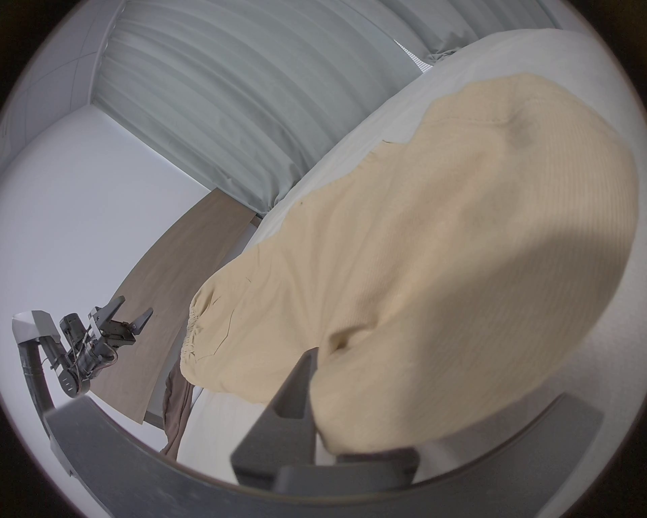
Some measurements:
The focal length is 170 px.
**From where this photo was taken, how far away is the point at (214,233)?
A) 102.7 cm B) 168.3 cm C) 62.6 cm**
A

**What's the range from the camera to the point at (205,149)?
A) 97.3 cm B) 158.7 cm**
A

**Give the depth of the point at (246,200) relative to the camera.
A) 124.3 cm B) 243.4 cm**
A

